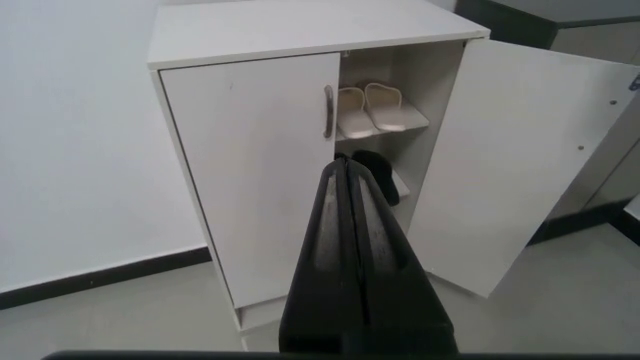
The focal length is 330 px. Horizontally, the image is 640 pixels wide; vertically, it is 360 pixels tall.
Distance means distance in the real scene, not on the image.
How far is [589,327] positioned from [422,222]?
78.1cm

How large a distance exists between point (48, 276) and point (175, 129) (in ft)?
2.910

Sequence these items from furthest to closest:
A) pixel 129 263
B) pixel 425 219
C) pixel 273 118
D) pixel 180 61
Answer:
pixel 129 263 > pixel 425 219 > pixel 273 118 > pixel 180 61

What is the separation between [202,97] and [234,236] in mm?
319

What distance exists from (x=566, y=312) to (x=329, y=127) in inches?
45.38

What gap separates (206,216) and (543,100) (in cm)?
65.0

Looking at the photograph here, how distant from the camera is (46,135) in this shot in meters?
0.744

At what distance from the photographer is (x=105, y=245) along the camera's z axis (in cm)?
99.8

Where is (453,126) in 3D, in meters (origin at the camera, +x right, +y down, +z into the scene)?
(0.283, -0.121, 0.691)

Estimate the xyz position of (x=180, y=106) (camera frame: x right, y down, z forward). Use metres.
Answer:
(-0.199, -0.112, 0.474)

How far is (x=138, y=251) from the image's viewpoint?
105.2 cm

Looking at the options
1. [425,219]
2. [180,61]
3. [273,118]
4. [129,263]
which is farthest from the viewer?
[129,263]

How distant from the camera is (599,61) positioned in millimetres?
516

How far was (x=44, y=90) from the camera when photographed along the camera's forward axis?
2.255 ft

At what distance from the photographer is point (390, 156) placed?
1001 mm

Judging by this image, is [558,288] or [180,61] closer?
[180,61]

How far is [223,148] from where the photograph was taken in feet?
1.784

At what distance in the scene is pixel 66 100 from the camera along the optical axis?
2.334 feet

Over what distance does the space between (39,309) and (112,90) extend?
30.94 inches

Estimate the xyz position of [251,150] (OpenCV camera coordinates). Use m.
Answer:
(-0.116, -0.057, 0.567)

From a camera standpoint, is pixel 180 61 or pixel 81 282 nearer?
pixel 180 61

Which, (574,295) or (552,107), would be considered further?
(574,295)

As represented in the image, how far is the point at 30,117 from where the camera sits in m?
0.711
